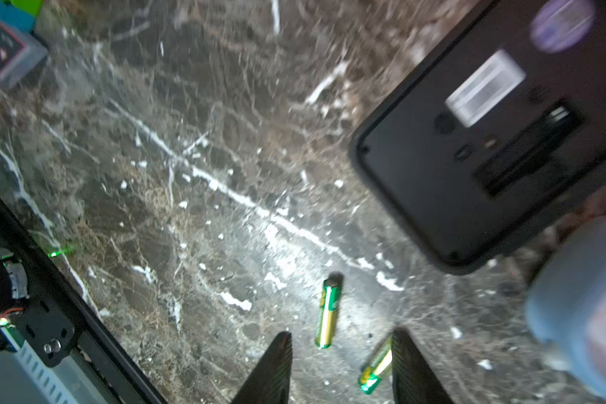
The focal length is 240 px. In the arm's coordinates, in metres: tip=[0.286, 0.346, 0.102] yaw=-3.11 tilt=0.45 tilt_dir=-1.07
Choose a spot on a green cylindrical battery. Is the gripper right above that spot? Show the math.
Green cylindrical battery: at (332, 286)
Going straight down, the gripper lands at: (366, 268)
Offset right in the picture ≈ -0.025 m
Offset up in the picture ≈ -0.013 m
Picture right, in the arm's axes = (cos(yaw), sin(yaw)) = (cos(-3.11), sin(-3.11)) = (-1.000, -0.032)
Picture up, in the arm's axes = (-sin(yaw), cos(yaw)) = (0.032, -1.000)
Move = offset right * picture right + offset up * picture up = -0.025 * (-1.000, -0.032) + (-0.013) * (0.032, -1.000) = (0.025, 0.014) m
Target = tip + move = (0.286, 0.346) + (0.025, 0.014) = (0.311, 0.360) m
Distance to move = sqrt(0.025^2 + 0.014^2) = 0.029 m
Lined up (within 0.02 m)? 0.029 >= 0.02, so no
